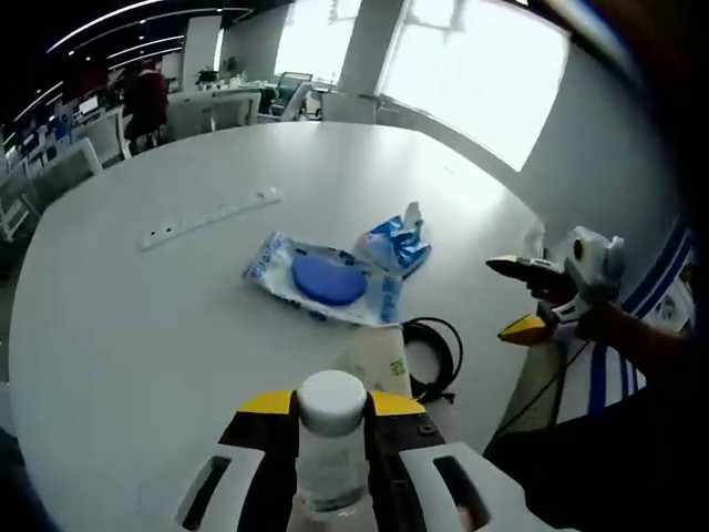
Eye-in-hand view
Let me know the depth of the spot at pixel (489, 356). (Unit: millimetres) About 312 mm
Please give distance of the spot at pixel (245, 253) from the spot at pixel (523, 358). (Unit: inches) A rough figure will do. About 20 in
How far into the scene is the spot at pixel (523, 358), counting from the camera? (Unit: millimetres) About 322 mm
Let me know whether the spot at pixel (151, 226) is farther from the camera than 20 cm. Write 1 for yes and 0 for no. 1
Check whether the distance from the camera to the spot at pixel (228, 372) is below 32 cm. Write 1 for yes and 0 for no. 1
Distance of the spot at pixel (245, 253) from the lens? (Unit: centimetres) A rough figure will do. About 35 cm
